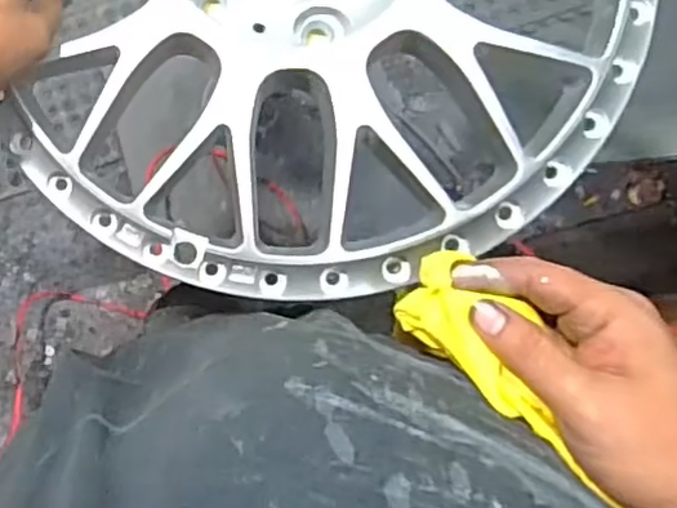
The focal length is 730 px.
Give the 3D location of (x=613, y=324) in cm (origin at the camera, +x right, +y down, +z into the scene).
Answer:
(11.5, 2.7, 37.3)

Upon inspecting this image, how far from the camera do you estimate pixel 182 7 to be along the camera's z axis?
0.383 m

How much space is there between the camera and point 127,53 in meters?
0.381

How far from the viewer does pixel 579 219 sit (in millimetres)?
1495

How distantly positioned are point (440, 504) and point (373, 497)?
2.6 cm

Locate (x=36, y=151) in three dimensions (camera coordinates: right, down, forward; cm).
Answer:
(-17.6, -5.8, 39.9)

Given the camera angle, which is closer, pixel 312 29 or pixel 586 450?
pixel 586 450

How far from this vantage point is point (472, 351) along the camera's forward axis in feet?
1.255

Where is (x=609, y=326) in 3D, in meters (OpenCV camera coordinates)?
(0.114, 0.028, 0.374)

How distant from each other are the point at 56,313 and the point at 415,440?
1.173 metres

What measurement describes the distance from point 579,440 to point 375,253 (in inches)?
4.91

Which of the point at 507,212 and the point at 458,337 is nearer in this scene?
the point at 458,337

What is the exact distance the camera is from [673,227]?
1.516 meters

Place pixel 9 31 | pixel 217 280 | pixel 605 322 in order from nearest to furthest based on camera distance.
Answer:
1. pixel 9 31
2. pixel 605 322
3. pixel 217 280

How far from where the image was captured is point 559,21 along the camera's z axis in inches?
23.07

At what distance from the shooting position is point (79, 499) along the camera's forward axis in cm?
31.0

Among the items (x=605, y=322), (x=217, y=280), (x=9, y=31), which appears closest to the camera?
(x=9, y=31)

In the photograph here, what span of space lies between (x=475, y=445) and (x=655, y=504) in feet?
0.248

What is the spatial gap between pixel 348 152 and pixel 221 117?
0.232 ft

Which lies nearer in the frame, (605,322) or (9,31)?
(9,31)

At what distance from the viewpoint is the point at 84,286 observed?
135.2cm

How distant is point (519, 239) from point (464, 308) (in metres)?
1.090

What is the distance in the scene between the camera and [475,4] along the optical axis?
59.7 cm
